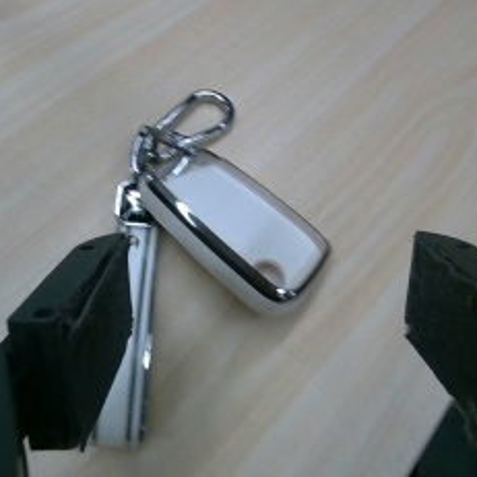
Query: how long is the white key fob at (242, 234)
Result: Roughly 70 mm.
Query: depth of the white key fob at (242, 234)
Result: Roughly 154 mm.
